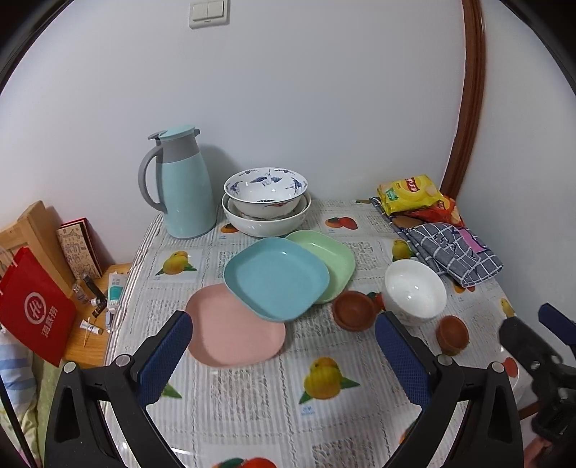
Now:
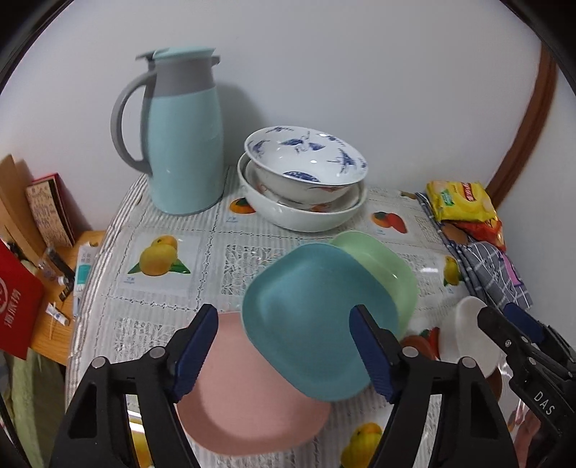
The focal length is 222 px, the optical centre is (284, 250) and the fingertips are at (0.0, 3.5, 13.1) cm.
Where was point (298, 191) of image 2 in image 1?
[259, 210]
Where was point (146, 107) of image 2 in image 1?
[158, 168]
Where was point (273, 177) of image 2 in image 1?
[243, 204]
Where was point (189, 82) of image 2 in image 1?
[183, 152]
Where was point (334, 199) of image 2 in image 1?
[287, 212]
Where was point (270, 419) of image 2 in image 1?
[246, 345]
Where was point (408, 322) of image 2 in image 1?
[349, 284]
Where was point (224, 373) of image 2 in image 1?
[217, 320]
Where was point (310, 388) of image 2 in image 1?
[270, 315]
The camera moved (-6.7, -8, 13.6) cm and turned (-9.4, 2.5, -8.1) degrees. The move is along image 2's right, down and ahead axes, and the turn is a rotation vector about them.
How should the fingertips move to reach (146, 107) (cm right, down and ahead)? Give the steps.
Match in image 1: (158, 168)
Lens distortion: too large to triangulate
Depth by eye ≈ 18.3 cm
Right of the camera ≈ -16.4 cm
Down from the camera ≈ -17.0 cm
Offset = (right, down, depth) − fingertips = (-16.4, -17.0, 18.3) − (0.0, 3.5, 13.1) = (-16.4, -20.5, 5.2) cm
Between the fingers? no
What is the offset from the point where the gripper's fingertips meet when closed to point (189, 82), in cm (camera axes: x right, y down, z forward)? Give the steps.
Match in image 1: (183, 152)
Lens distortion: too large to triangulate
Depth by eye ≈ 17.8 cm
Right of the camera ≈ -10.7 cm
Down from the camera ≈ -18.8 cm
Offset = (right, down, depth) − fingertips = (-10.7, -18.8, 17.8) − (0.0, 3.5, 13.1) = (-10.7, -22.3, 4.7) cm
Between the fingers? no
